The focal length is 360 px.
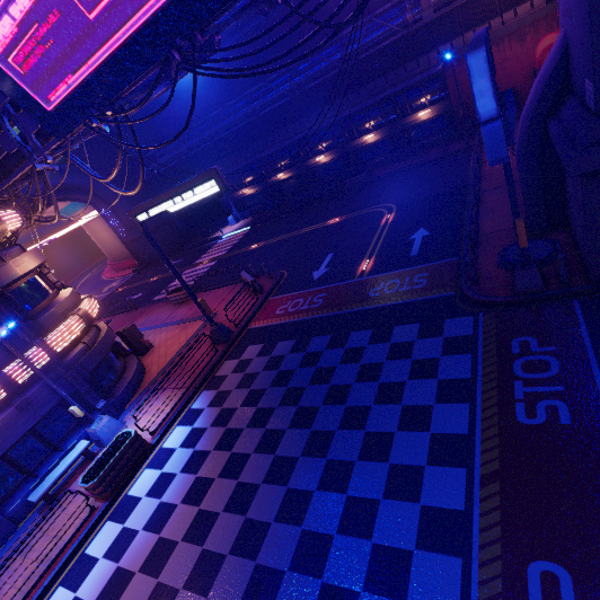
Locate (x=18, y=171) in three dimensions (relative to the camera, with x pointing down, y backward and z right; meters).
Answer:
(-6.08, -18.35, -13.35)

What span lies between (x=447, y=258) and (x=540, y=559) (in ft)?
38.0

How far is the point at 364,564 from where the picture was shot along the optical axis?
713 centimetres

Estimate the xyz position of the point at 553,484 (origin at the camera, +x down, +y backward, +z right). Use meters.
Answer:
(3.60, -6.64, 4.96)

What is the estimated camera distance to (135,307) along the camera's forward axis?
31.6 meters

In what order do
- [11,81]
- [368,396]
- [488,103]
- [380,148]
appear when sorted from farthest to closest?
[380,148] → [11,81] → [368,396] → [488,103]

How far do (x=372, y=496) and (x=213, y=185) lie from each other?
11.1 meters

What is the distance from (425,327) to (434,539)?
6.82 m

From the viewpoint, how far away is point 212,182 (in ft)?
43.1

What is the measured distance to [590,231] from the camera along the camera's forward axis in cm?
925

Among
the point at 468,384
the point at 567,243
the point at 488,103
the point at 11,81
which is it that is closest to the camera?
the point at 488,103

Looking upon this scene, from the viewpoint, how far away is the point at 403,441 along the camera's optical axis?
9021 mm

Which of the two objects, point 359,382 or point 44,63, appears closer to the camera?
point 359,382

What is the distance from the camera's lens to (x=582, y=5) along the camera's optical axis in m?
7.79

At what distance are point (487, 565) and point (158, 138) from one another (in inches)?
1988

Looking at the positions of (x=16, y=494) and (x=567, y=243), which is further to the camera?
(x=16, y=494)

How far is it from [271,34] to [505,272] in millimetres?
42359

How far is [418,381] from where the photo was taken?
10.4 meters

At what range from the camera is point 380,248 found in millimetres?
19366

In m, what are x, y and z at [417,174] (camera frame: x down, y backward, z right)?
(-9.57, -27.30, 9.07)

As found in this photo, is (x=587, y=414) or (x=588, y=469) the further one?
(x=587, y=414)

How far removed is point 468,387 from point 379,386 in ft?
8.70

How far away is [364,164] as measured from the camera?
34.5m
